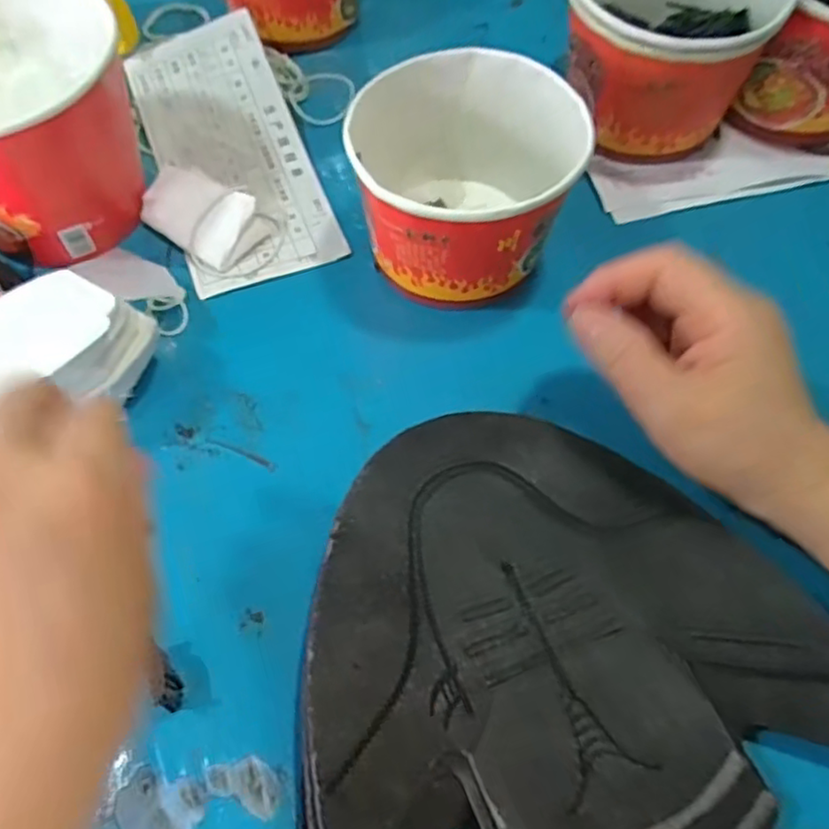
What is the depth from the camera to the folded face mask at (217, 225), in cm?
40.7
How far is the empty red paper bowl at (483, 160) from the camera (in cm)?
36.6
